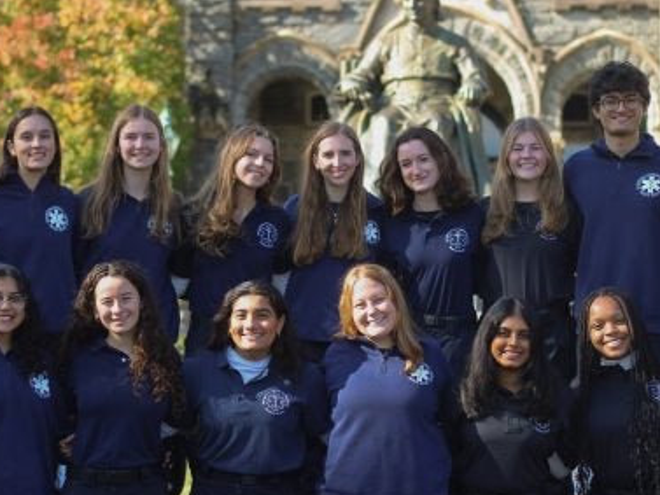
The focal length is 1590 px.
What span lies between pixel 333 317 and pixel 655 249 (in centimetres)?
130

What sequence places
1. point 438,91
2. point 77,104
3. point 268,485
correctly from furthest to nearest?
point 77,104 → point 438,91 → point 268,485

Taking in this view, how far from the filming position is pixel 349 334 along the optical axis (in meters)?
5.95

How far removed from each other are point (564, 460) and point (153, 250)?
1.84 m

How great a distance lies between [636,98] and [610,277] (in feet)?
2.46

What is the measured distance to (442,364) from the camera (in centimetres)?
592

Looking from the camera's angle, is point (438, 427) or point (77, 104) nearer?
point (438, 427)

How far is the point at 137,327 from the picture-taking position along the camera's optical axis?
19.4 ft

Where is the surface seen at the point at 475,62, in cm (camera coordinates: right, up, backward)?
(118, 150, -1290)

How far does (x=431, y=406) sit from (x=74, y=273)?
5.21 ft

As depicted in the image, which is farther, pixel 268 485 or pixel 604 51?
pixel 604 51

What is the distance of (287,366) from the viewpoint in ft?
19.5

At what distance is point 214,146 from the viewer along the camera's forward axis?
25791 mm

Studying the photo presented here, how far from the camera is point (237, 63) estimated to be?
26.0m

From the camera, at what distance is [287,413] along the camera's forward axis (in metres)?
5.84

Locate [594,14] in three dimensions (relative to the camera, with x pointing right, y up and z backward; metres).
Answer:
(4.26, 3.75, -25.70)

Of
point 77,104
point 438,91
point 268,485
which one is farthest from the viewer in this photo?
point 77,104

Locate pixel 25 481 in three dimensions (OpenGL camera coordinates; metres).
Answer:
(-1.10, -0.85, -5.74)

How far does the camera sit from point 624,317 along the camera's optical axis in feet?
19.0

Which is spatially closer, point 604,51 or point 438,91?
point 438,91

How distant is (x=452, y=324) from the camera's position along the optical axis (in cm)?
636

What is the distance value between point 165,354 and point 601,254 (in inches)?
69.1

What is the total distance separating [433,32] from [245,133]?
6681mm
